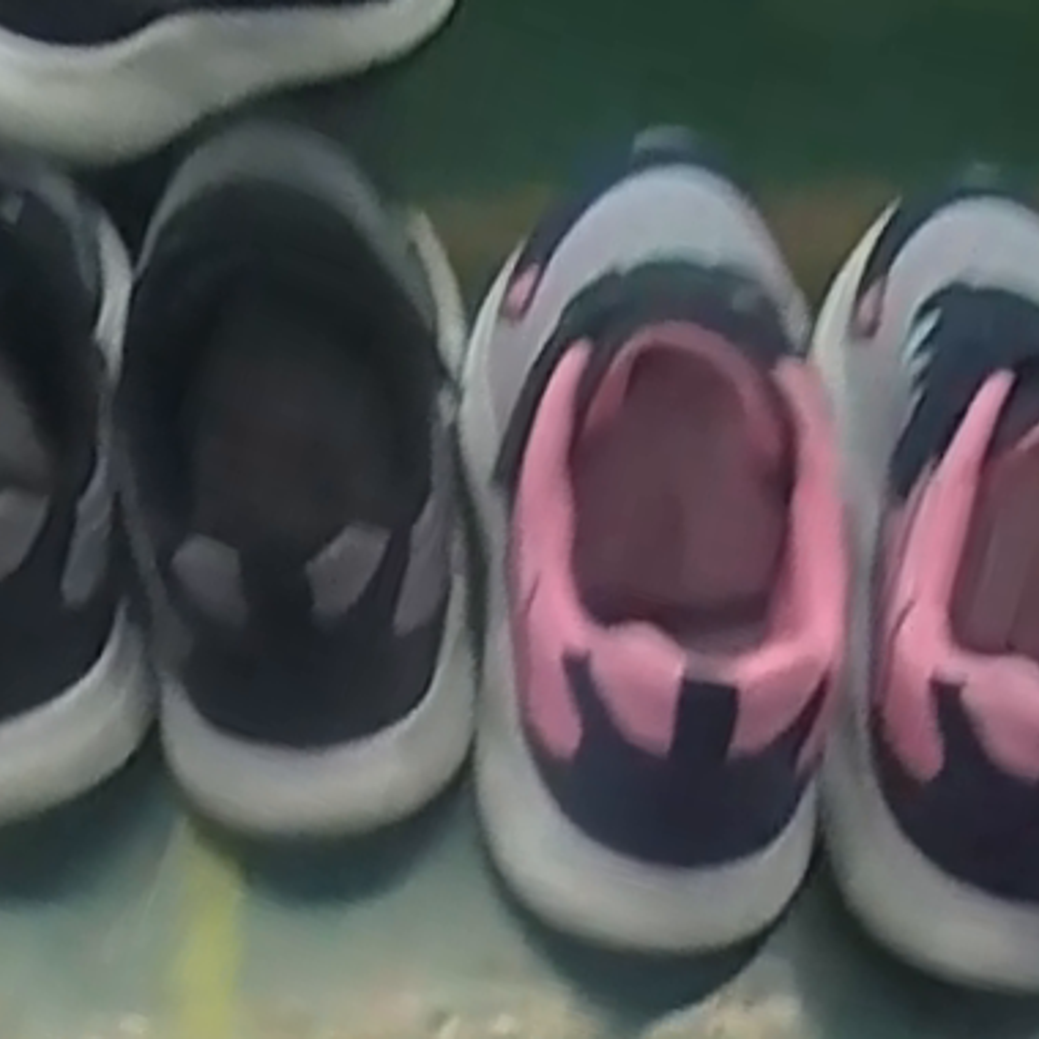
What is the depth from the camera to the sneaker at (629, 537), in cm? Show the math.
Opposite edges: (640, 132), (676, 952)
Actual span parallel to the image plane ≈ 20.1 cm
Span in pixels = sqrt((676 - 640)^2 + (952 - 132)^2) = 821 px
Focal length ≈ 1780 px
Depth = focal length * actual span / span in pixels = 1780 * 20.1 / 821 = 43.6 cm
